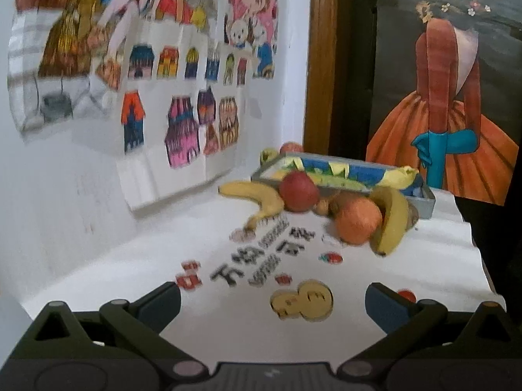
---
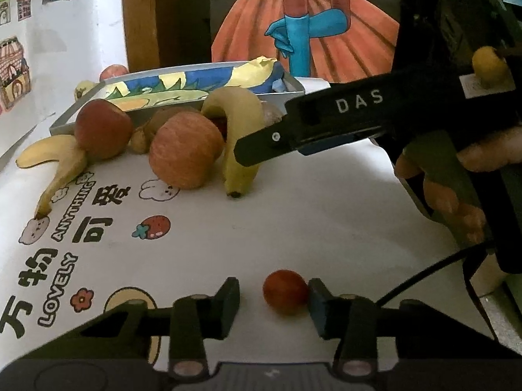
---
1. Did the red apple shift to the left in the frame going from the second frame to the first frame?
no
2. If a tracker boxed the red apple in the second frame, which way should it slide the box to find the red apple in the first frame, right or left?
right
